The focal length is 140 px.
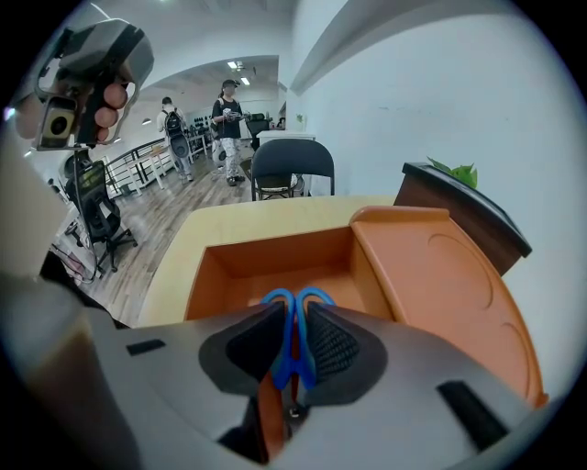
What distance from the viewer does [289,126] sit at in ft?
7.381

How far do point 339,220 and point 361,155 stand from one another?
622 millimetres

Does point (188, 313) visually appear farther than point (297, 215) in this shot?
No

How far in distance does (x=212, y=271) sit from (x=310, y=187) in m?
1.885

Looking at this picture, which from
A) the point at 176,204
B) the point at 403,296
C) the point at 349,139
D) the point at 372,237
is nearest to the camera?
the point at 403,296

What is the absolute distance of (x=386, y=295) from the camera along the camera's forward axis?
79mm

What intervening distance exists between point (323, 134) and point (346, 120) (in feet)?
1.498

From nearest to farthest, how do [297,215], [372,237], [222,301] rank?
[372,237]
[222,301]
[297,215]

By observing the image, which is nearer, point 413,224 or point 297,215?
point 413,224

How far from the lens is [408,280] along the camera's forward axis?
0.258 feet

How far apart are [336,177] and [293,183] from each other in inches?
14.32

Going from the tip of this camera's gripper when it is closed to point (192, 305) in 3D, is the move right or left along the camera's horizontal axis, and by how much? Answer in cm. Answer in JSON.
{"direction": "left", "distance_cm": 6.9}

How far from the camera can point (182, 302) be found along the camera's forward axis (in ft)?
0.417

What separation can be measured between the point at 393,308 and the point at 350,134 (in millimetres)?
931

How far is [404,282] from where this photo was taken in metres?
0.079

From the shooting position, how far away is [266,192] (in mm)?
1121

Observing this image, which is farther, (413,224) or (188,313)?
(413,224)

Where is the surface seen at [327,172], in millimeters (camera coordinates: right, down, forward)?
(174, -348, 720)

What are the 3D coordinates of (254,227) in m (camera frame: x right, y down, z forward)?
(-0.070, -0.013, 0.224)

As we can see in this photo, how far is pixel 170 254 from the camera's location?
177 mm

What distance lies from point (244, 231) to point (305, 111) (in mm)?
2082

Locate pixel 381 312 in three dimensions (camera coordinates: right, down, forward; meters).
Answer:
(0.068, 0.063, 0.093)

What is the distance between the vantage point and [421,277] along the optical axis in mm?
78

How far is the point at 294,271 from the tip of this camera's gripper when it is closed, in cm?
4.8

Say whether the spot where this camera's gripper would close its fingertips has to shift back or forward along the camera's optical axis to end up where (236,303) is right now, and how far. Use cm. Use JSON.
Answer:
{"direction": "forward", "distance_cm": 2.3}

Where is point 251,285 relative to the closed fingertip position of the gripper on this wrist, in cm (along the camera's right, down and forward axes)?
(-4.2, 0.2, 3.6)

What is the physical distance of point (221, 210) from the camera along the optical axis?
0.263 meters
